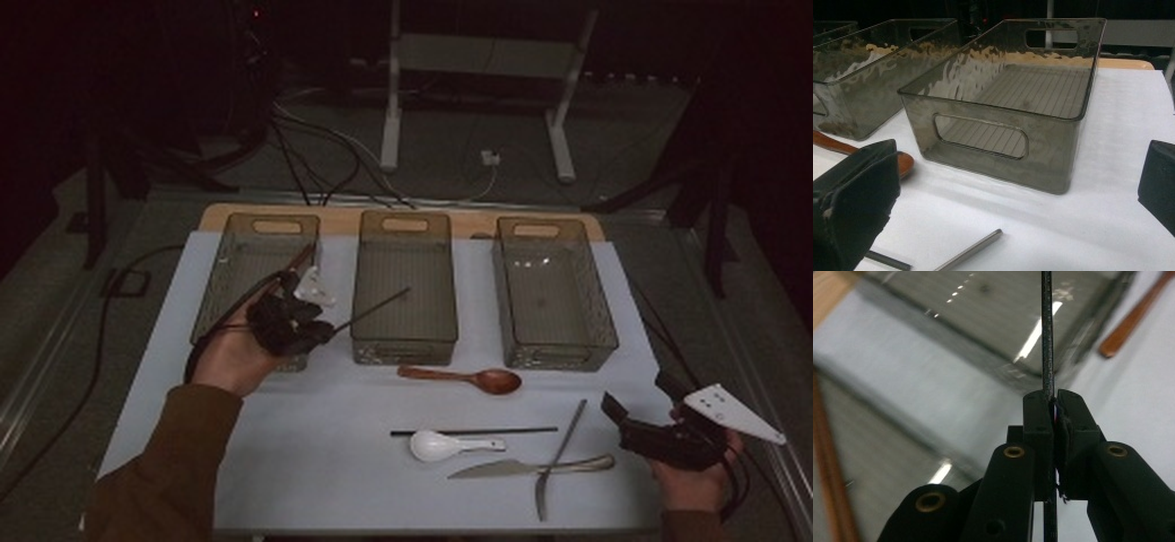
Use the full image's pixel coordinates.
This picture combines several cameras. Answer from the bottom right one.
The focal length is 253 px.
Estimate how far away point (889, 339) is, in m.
0.259
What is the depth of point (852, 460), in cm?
22.3
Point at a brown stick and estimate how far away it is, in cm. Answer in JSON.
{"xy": [821, 438], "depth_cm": 23.2}
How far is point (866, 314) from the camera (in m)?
0.271
